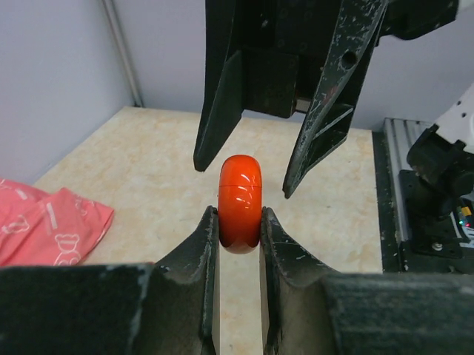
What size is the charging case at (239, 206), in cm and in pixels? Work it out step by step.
Actual size ≈ 4.5 cm
Opposite edges: (236, 253), (243, 155)
Apparent size = √((243 − 236)² + (253 − 155)²) = 98 px
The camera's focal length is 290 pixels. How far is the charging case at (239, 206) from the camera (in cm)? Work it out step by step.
Distance from the camera = focal length × actual size ÷ apparent size = 290 × 4.5 ÷ 98 = 13.3 cm
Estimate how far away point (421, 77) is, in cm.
65.2
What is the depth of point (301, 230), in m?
0.491
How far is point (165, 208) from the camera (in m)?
0.547
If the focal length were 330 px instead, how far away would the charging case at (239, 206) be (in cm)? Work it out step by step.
Distance from the camera = focal length × actual size ÷ apparent size = 330 × 4.5 ÷ 98 = 15.2 cm
